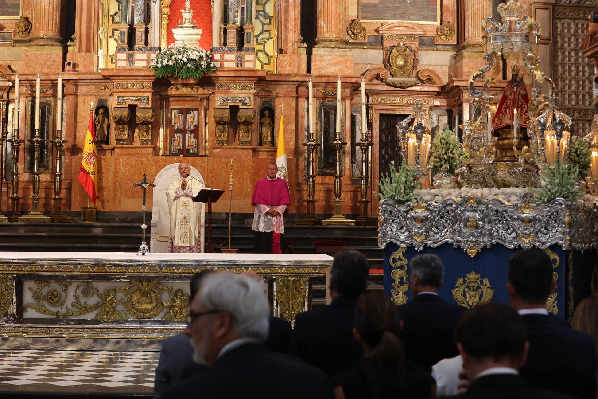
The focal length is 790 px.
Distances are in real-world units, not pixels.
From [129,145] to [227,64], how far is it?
99.3 inches

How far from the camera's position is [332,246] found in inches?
484

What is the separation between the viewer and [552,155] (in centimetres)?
777

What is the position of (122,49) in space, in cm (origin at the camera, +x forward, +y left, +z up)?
(1570, 352, 298)

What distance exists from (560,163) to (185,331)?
18.9ft

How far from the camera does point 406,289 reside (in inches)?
299

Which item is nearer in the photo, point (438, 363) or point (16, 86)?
point (438, 363)

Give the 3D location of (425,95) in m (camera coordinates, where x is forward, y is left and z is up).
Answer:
(16.84, -2.69, 2.21)

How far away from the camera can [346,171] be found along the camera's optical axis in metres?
16.1

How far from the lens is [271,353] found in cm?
243

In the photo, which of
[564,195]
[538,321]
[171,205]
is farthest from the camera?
[171,205]

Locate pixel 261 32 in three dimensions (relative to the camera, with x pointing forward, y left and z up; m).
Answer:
(16.58, 0.79, 3.51)

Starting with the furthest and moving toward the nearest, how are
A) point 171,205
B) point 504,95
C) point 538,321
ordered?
point 171,205 > point 504,95 > point 538,321

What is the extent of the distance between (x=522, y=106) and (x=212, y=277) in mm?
7169

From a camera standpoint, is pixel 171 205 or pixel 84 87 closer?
pixel 171 205

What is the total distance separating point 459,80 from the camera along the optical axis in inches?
632

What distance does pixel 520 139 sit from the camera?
9.01 m

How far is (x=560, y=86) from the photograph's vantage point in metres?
17.1

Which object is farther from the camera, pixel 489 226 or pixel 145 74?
pixel 145 74

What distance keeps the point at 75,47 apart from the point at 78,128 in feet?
6.02

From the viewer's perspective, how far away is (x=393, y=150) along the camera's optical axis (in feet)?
55.1

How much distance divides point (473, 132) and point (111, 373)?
4606 millimetres

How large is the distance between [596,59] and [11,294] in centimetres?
886
